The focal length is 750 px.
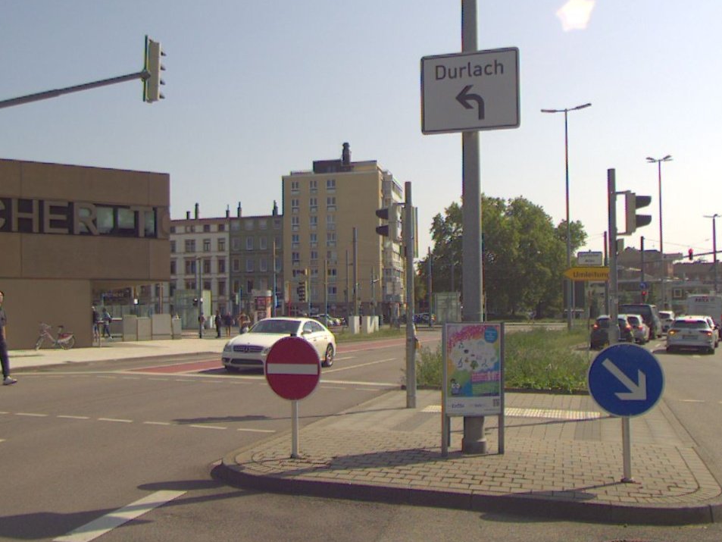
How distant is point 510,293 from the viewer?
6.61 m

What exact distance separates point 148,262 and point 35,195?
5416 mm

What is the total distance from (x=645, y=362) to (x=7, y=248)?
93.9 feet

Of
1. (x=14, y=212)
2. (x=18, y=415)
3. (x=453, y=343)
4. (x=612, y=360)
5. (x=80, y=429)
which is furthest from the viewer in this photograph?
(x=14, y=212)

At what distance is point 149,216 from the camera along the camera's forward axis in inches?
1310

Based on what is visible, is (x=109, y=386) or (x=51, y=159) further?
(x=51, y=159)

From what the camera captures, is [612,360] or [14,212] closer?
[612,360]

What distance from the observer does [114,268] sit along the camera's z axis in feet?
105

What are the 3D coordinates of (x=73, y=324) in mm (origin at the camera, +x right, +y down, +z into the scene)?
(-12227, 2156, 30791)

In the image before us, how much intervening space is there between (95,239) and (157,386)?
19.7 m

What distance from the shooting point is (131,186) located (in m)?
32.5

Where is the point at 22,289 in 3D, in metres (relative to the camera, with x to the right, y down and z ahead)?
(-13.90, 0.73, 29.68)

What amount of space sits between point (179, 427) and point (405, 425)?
109 inches

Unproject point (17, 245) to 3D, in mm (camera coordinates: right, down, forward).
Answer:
(-14081, -985, 29723)

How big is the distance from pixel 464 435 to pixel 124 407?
18.5 feet

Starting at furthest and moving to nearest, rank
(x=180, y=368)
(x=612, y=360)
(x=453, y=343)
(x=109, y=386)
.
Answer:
(x=180, y=368) > (x=109, y=386) > (x=453, y=343) > (x=612, y=360)

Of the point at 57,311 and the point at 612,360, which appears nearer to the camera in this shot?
the point at 612,360

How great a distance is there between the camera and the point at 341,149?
289 inches

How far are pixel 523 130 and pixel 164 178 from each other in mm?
28479

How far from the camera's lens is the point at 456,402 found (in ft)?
24.0

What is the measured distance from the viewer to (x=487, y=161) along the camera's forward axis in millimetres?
7498

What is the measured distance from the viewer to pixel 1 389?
12689mm

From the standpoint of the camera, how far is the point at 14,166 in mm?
29805
